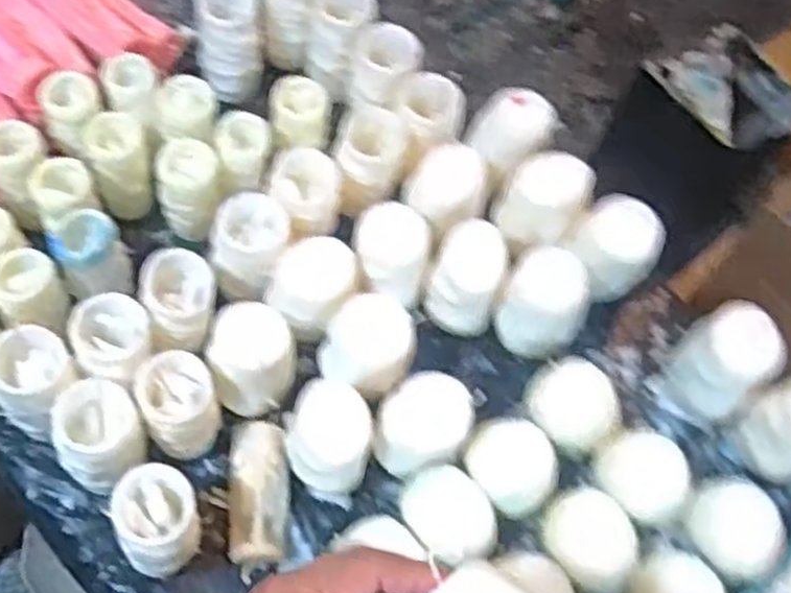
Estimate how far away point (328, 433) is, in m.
0.66
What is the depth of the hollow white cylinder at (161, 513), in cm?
64.5
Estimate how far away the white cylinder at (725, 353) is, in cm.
72.0
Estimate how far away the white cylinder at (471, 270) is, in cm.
74.3
